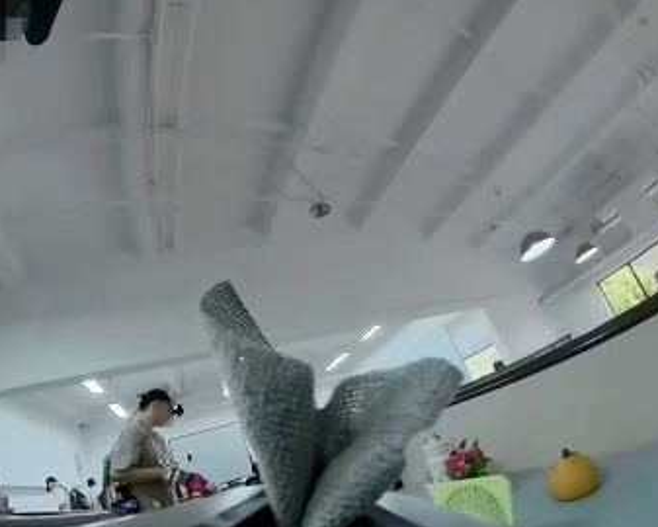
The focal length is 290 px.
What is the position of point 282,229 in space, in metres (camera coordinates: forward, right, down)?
(3.659, -0.573, -0.431)

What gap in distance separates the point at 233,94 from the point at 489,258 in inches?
206.63

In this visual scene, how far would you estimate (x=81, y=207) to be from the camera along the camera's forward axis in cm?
216.2

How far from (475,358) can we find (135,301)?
5.767 metres

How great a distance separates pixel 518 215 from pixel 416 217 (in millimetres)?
1980

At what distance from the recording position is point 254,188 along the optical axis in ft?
10.308

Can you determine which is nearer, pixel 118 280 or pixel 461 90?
pixel 118 280

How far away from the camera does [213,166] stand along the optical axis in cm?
271.3

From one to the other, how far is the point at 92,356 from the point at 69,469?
4326 millimetres

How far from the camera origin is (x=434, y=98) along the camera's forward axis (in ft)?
9.988

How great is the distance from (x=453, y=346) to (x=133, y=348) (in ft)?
17.402

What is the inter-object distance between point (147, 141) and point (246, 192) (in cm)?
126.4

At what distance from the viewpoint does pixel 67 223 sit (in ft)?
7.167

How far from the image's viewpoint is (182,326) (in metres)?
2.549

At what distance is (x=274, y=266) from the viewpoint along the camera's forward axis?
11.167ft

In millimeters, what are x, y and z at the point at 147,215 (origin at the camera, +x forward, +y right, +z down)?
(2451, -1631, -499)

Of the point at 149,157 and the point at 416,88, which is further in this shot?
the point at 416,88

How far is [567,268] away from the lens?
5.370m

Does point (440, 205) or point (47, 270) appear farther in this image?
point (440, 205)

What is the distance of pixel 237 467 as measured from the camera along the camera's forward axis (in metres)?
3.517

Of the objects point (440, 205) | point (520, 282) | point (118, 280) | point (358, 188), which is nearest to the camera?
point (118, 280)

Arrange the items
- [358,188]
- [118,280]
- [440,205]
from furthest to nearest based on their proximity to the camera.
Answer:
[440,205], [358,188], [118,280]

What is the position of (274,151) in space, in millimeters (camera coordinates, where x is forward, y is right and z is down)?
(2895, -522, -1123)
